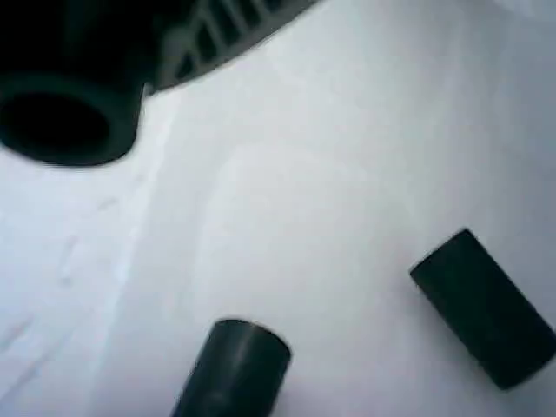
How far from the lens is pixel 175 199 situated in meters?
0.103

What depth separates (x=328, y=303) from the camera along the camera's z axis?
10.3 cm

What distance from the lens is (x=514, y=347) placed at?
0.282 ft

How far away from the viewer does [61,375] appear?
3.42 inches

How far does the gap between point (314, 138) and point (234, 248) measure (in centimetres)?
4.0

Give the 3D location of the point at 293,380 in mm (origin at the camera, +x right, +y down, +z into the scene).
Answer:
(5, 43, 96)

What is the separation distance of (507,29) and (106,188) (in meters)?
0.147

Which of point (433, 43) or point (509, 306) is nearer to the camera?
point (509, 306)

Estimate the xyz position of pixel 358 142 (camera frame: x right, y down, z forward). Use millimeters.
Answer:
(26, -18, 119)

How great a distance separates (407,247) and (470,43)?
0.260 ft

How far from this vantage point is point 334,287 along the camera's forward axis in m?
0.104

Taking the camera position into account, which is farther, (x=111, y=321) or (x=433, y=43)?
(x=433, y=43)

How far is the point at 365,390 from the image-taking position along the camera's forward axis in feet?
0.323

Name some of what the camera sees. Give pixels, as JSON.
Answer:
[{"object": "black sleeve", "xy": [65, 117]}]

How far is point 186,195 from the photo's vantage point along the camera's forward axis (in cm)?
10.4

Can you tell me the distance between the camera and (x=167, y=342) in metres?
0.093

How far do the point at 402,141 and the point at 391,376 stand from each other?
67mm
